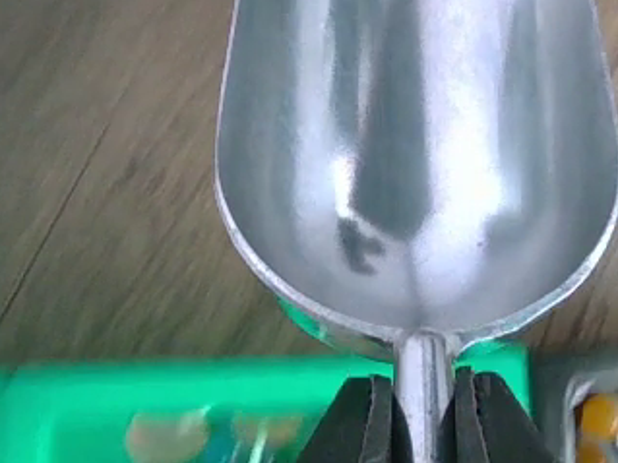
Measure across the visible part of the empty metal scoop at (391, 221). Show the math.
Actual size: about 5.3 cm
Endpoints: (225, 221), (613, 221)
Size in pixels = 613 - 225 = 388 px
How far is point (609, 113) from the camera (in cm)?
11.4
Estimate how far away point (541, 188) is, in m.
0.112
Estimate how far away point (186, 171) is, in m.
0.261
